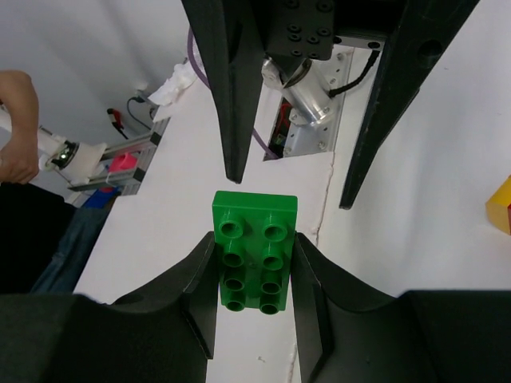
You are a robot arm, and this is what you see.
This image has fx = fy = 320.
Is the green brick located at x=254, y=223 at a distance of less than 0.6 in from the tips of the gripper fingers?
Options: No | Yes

No

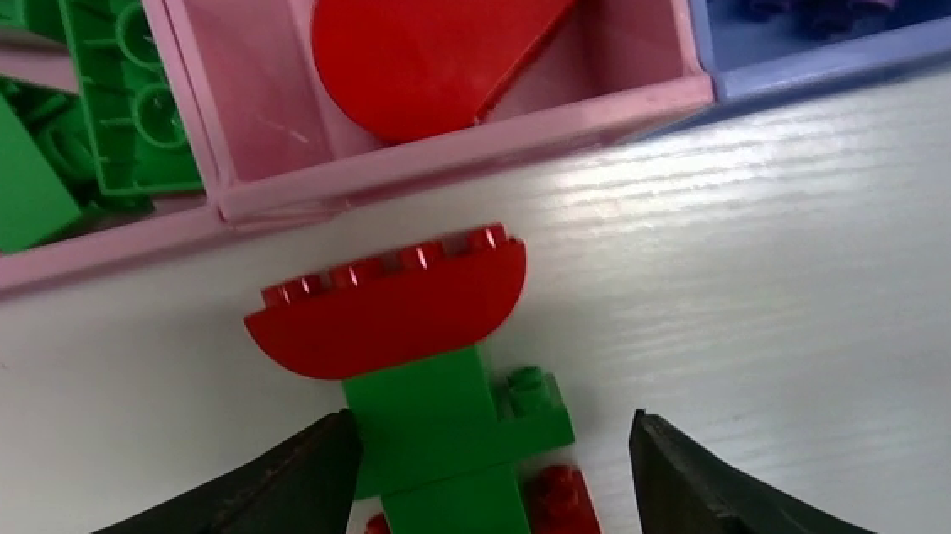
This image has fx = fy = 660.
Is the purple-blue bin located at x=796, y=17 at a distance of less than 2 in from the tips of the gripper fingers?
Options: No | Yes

No

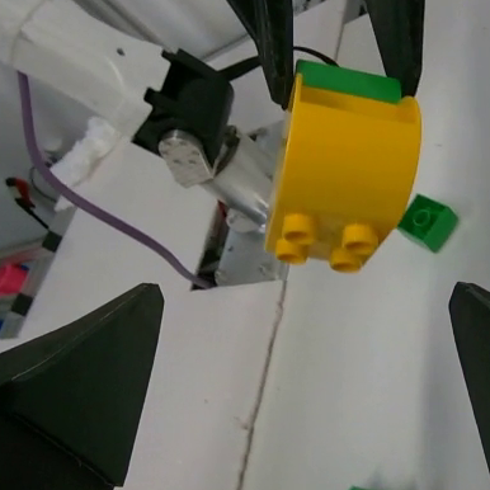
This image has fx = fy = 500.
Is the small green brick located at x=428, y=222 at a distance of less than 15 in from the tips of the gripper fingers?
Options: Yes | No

Yes

